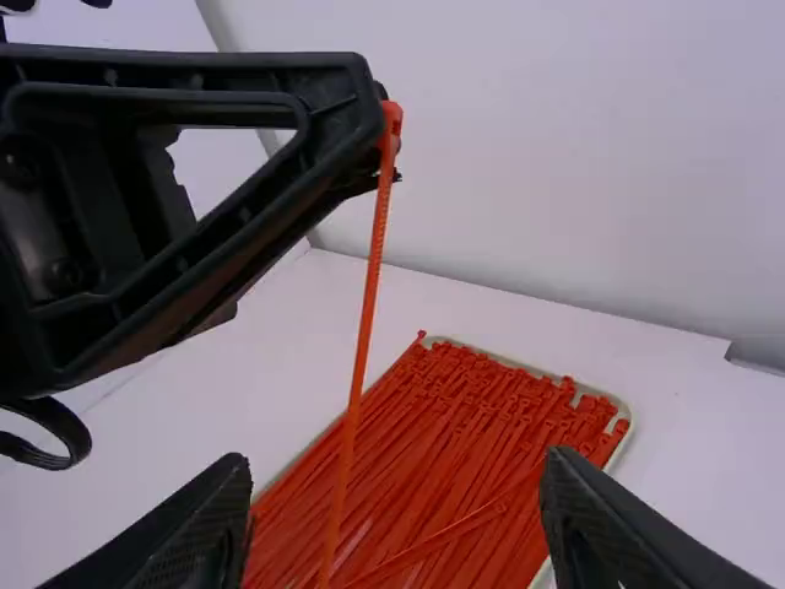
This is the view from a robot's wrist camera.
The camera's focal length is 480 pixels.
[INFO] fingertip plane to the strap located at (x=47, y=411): 0.9 in
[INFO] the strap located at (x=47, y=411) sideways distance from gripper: left 3.4 in
